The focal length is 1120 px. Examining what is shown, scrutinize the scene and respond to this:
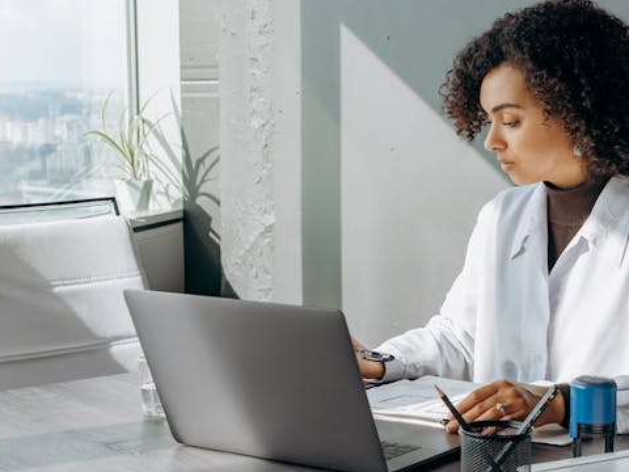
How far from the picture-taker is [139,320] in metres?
1.70

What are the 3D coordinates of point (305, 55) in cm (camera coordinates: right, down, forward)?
(-3, -74, 467)

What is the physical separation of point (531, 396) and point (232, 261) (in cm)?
360

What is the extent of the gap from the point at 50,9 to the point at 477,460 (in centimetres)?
430

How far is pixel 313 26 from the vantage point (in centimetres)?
462

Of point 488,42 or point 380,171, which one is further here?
point 380,171

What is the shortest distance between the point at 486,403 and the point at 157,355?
0.50 metres

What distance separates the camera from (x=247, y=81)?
492 cm

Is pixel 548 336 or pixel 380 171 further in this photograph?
pixel 380 171

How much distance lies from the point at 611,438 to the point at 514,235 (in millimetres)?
760

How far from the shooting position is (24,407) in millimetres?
1993

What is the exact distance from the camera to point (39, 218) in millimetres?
5003

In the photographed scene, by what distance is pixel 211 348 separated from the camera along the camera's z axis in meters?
1.60

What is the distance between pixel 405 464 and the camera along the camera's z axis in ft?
4.98

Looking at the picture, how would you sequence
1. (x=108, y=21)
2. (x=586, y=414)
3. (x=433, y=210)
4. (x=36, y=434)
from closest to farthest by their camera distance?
1. (x=586, y=414)
2. (x=36, y=434)
3. (x=433, y=210)
4. (x=108, y=21)

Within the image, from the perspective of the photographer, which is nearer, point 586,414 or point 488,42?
point 586,414

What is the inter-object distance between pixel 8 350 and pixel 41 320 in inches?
3.8

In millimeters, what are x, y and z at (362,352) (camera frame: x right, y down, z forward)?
(86, 210, 2028)

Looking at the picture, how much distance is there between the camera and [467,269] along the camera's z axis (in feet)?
7.53

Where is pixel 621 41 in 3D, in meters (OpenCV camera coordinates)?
(0.57, -0.36, 2.06)

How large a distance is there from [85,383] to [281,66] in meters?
2.81

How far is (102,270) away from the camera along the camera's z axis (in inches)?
103

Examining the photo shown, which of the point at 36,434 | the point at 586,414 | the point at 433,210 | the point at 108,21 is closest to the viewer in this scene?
the point at 586,414
